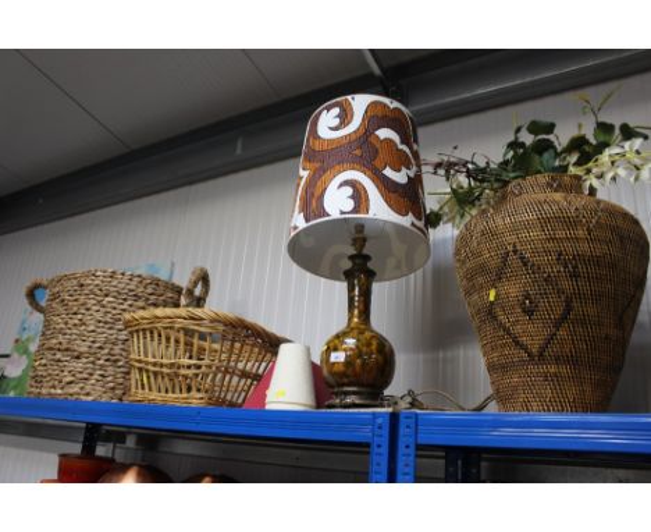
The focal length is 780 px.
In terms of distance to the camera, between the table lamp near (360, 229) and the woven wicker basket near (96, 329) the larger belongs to the woven wicker basket.
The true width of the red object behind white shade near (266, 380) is 18 centimetres.
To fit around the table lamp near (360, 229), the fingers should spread 30 centimetres.
